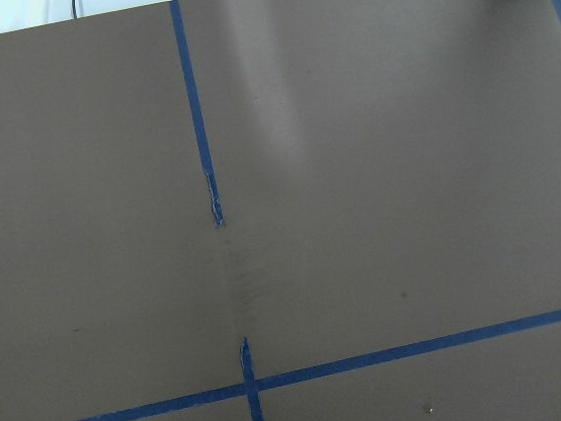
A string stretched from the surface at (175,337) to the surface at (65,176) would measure 19.2cm.
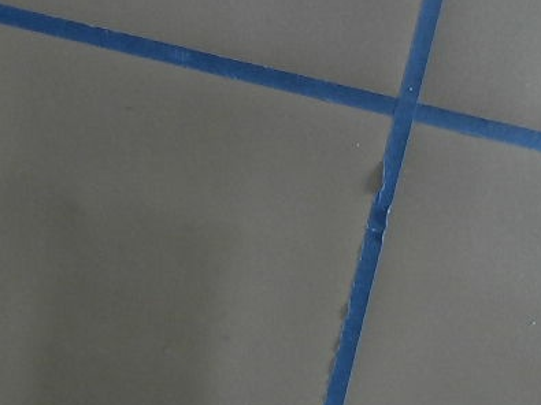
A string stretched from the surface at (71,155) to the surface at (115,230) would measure 4.6cm.
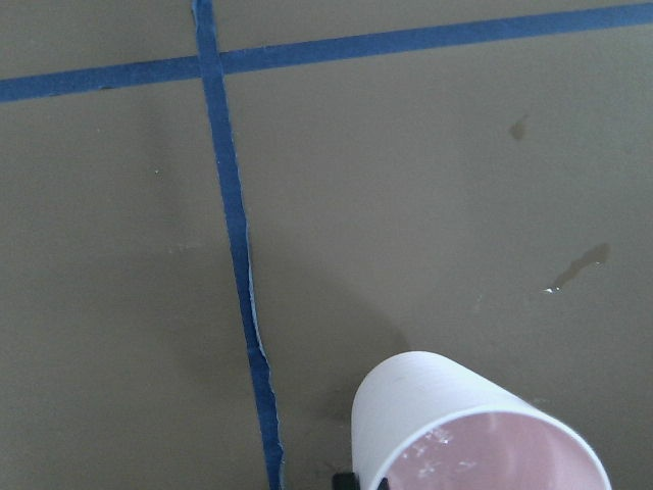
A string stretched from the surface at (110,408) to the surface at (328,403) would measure 10.6cm.
